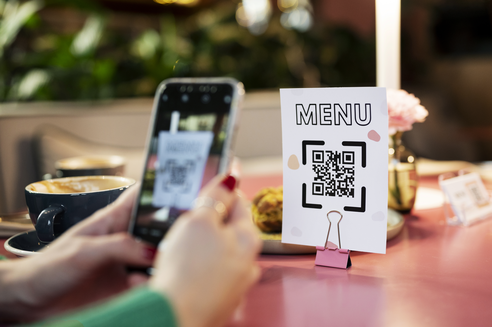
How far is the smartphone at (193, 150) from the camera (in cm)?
50.8
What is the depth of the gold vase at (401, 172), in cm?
84.5
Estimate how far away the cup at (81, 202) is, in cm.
66.3
